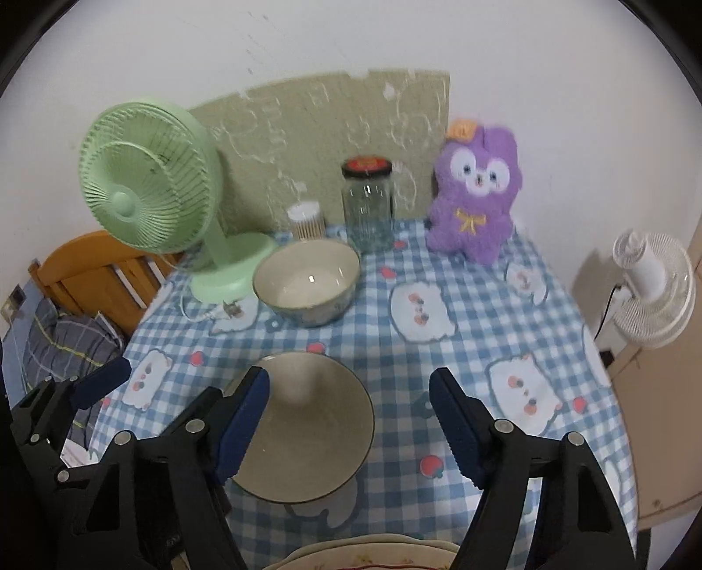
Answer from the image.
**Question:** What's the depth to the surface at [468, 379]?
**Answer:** 25.8 cm.

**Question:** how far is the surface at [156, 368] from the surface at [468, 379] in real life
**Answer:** 39.7 cm.

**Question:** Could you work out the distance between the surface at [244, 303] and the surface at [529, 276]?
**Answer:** 42.9 cm.

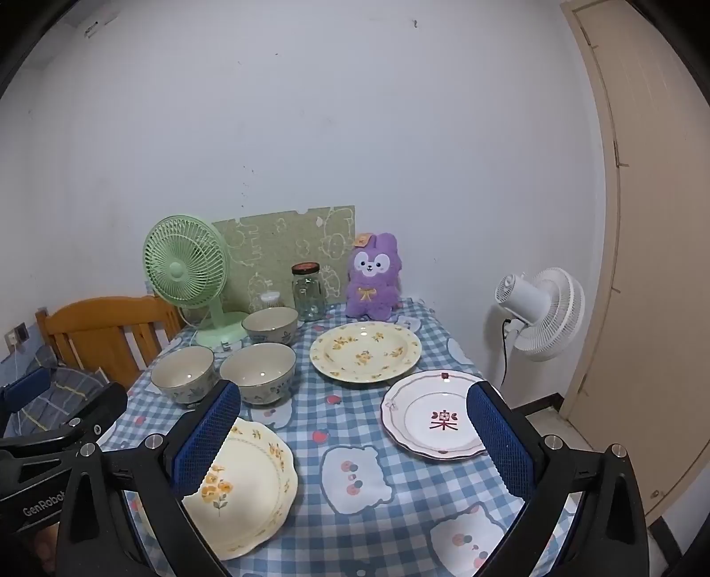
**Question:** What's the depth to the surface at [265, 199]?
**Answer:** 66.0 cm.

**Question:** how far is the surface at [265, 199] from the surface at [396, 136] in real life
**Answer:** 39.2 cm.

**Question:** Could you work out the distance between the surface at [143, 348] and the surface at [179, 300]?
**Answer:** 43.8 cm.

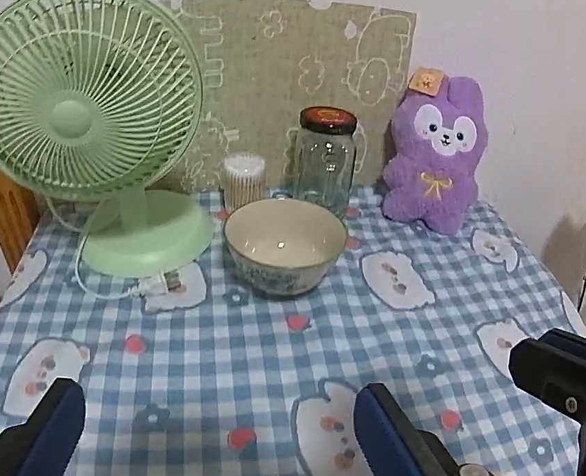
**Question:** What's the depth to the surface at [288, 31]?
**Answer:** 50.3 cm.

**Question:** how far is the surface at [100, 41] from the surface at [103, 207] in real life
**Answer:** 29.2 cm.

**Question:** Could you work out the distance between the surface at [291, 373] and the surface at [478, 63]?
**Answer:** 52.7 cm.

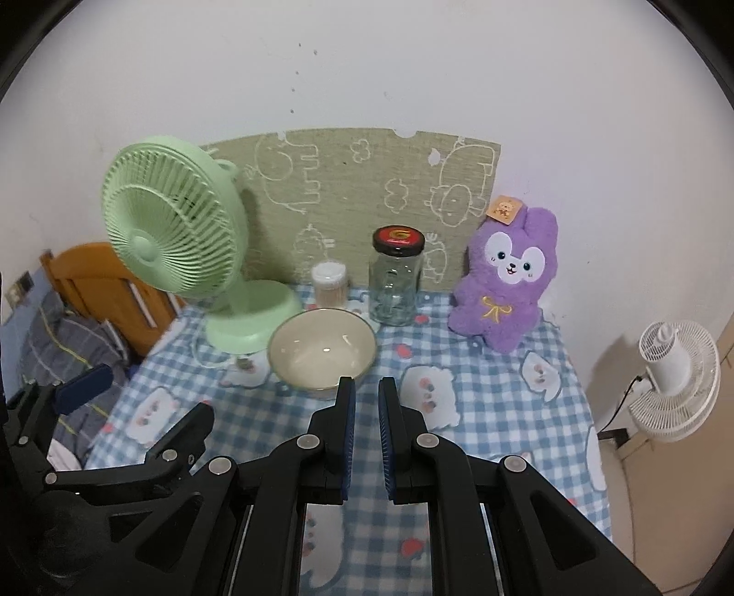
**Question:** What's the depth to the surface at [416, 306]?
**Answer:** 42.1 cm.

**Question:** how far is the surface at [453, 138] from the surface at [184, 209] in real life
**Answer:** 34.4 cm.

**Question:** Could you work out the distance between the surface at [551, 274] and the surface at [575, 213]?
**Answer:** 14.0 cm.

